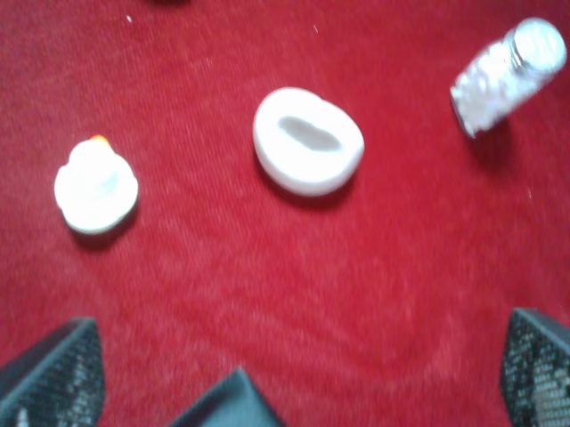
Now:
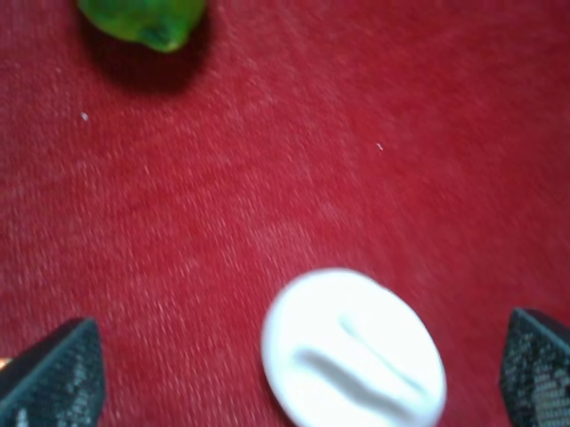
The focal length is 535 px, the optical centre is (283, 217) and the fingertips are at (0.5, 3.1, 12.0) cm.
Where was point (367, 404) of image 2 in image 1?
[318, 148]
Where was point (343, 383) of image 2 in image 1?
[303, 139]
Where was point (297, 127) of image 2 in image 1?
[263, 20]
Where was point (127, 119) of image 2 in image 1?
[155, 20]
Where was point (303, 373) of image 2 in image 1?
[279, 135]
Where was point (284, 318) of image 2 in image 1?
[265, 110]
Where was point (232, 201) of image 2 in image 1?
[226, 65]
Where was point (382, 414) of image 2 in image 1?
[327, 151]
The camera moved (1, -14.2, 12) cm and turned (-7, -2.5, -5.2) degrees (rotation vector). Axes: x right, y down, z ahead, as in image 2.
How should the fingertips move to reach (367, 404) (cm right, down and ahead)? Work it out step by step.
In image 1: (318, 148)
Lens distortion: small
Without the rotation = (318, 148) rotated by (7, 2.5, 5.2) degrees = (352, 84)
Parallax in y = 84 - 404 = -320 px
Pixels from centre = 84 - 217 = -133 px
Depth = (focal length × move down - pixels from centre × move ahead) / parallax = (535 × (-14.2) - (-133) × 12) / (-320) = (-7597 - (-1596)) / (-320) = -6001 / (-320) = 18.8 cm
Right of the camera = (x - centre x) × depth / focal length = (367 - 283) × 18.8 / 535 = 3.0 cm
Down from the camera = (y - centre y) × depth / focal length = (404 - 217) × 18.8 / 535 = 6.6 cm
Offset = (right, down, depth) - fingertips = (3.0, 6.6, 18.8) - (0.5, 3.1, 12.0) = (2.5, 3.5, 6.8) cm
Between the fingers? no
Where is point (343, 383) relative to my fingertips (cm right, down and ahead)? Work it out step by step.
In image 1: (303, 139)
Lens distortion: small
Without the rotation = (303, 139) rotated by (7, 2.5, 5.2) degrees = (337, 74)
Parallax in y = 74 - 383 = -309 px
Pixels from centre = 74 - 217 = -143 px
Depth = (focal length × move down - pixels from centre × move ahead) / parallax = (535 × (-14.2) - (-143) × 12) / (-309) = (-7597 - (-1716)) / (-309) = -5881 / (-309) = 19.0 cm
Right of the camera = (x - centre x) × depth / focal length = (343 - 283) × 19.0 / 535 = 2.1 cm
Down from the camera = (y - centre y) × depth / focal length = (383 - 217) × 19.0 / 535 = 5.9 cm
Offset = (right, down, depth) - fingertips = (2.1, 5.9, 19.0) - (0.5, 3.1, 12.0) = (1.6, 2.8, 7.0) cm
Between the fingers? no
